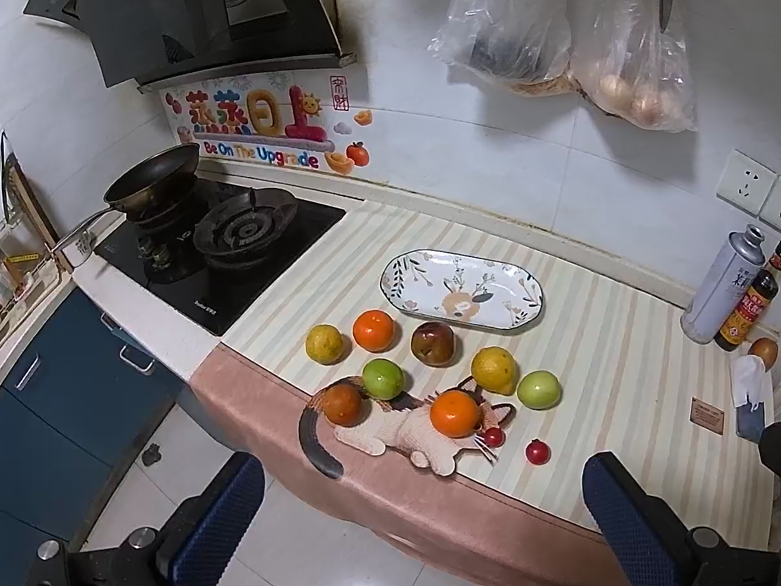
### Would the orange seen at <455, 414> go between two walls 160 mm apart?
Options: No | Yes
Yes

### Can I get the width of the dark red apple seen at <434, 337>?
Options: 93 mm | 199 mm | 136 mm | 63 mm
63 mm

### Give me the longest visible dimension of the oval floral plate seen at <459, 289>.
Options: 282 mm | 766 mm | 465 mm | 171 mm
282 mm

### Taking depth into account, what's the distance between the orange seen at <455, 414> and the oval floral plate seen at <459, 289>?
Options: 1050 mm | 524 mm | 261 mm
261 mm

